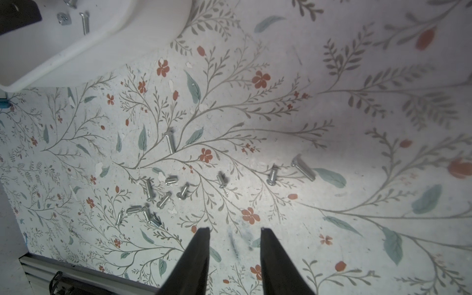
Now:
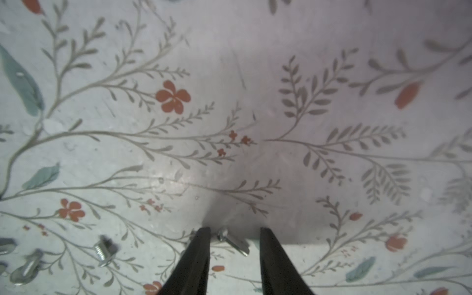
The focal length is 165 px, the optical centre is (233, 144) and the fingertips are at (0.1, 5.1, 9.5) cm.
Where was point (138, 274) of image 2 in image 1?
[238, 201]
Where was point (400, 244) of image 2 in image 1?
[466, 170]
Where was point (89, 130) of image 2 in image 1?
[218, 106]
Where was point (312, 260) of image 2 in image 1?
[372, 189]
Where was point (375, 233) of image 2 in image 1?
[432, 159]
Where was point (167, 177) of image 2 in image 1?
[258, 128]
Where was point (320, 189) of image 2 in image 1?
[366, 123]
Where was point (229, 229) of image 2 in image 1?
[298, 160]
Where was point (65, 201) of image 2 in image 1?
[203, 150]
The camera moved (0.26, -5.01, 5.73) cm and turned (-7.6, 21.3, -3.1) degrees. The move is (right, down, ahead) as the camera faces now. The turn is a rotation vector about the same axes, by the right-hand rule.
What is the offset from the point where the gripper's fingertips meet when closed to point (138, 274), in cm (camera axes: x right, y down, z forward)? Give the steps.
Match in image 1: (238, 201)
Lens distortion: small
With the camera's turn undone = (238, 201) rotated by (7.6, -21.3, 3.1) degrees = (173, 178)
Disparity in y = 178 - 274 = -96 px
Pixels from centre = 178 - 144 = 34 px
Depth = (focal length * move down - pixels from centre * move ahead) / disparity = (165 * (-5.01) - 34 * 5.73) / (-96) = (-826.65 - 194.82) / (-96) = -1021.47 / (-96) = 10.6 cm
Right of the camera ≈ -6.1 cm
Down from the camera ≈ 7.8 cm
From the fingertips = (right, down, depth) - fingertips = (-6.1, 7.8, 10.6) - (0.1, 5.1, 9.5) = (-6.2, 2.7, 1.1) cm
Between the fingers? no
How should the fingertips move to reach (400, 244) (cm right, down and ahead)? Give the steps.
Match in image 1: (466, 170)
Lens distortion: small
With the camera's turn undone = (466, 170) rotated by (7.6, -21.3, 3.1) degrees = (340, 150)
Disparity in y = 150 - 244 = -94 px
Pixels from centre = 150 - 144 = 6 px
Depth = (focal length * move down - pixels from centre * move ahead) / disparity = (165 * (-5.01) - 6 * 5.73) / (-94) = (-826.65 - 34.38) / (-94) = -861.03 / (-94) = 9.2 cm
Right of the camera ≈ 9.2 cm
Down from the camera ≈ 5.2 cm
From the fingertips = (right, down, depth) - fingertips = (9.2, 5.2, 9.2) - (0.1, 5.1, 9.5) = (9.1, 0.1, -0.3) cm
Between the fingers? no
